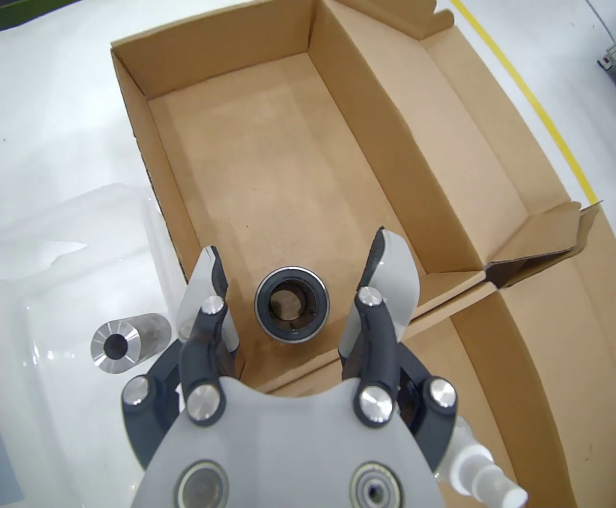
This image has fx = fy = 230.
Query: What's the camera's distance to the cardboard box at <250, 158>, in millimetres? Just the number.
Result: 245
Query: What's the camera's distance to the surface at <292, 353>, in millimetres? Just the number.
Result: 176
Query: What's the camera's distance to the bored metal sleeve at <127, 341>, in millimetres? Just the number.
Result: 162
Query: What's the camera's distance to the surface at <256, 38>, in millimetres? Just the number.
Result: 239
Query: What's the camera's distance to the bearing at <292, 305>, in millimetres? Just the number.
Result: 214
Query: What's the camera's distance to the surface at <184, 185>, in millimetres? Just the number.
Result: 235
